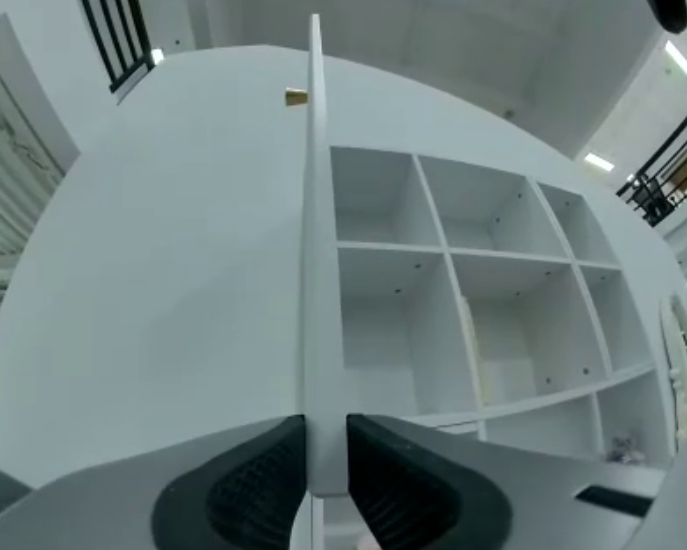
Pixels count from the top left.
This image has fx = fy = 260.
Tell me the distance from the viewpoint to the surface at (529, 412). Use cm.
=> Around 64.8 cm
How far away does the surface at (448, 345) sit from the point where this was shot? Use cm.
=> Around 50.4 cm
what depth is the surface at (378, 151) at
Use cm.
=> Around 68.8 cm
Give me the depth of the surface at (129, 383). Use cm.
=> Around 56.1 cm
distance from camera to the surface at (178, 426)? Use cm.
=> Around 53.8 cm
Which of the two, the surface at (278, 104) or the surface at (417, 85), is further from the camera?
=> The surface at (417, 85)
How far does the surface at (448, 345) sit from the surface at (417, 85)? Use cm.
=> Around 181.8 cm
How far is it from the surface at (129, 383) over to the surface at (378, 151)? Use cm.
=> Around 93.9 cm
